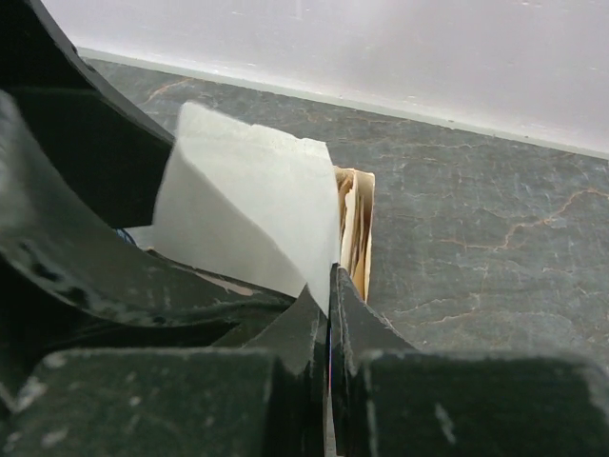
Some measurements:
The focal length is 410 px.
In this picture, how far from the camera is the spot at [325, 93]? Reply in plain English.
=> Approximately 24.4 inches.
the depth at the spot at [397, 288]? Reply in plain English.
=> 18.4 inches or so.
distance camera the spot at [284, 37]
Reply in plain English.
=> That's 22.8 inches.
Between the spot at [450, 103] and the spot at [146, 144], which is further from where the shot was taken? Reply in plain English.
=> The more distant is the spot at [450, 103].
From this vantage point, how far off is the spot at [569, 109]? Reply in plain English.
=> 20.1 inches.
camera to the spot at [115, 410] distance pls
Reply in plain English.
=> About 1.3 inches from the camera.
